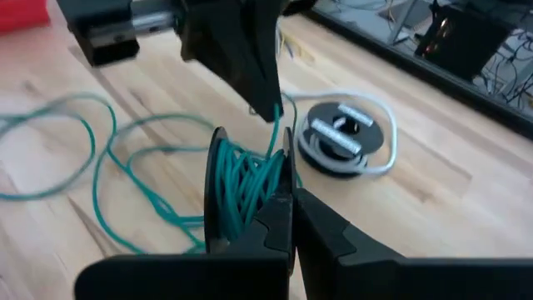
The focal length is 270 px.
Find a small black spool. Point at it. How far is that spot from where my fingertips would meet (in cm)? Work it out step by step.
Where the fingertips would meet: pixel (293, 197), depth ≈ 10.9 cm
Small black spool: pixel (363, 132), depth ≈ 23.1 cm
Ahead = object depth - fingertip depth = 23.1 - 10.9 = 12.2 cm
Right of the fingertips ≈ 7.2 cm
Down from the fingertips ≈ -3.5 cm
Total distance = √(ahead² + right² + down²) = √(12.2² + 7.2² + (-3.5)²) = 14.6 cm
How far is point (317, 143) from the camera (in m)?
0.24
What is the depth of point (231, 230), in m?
0.11
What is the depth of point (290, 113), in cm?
28.5
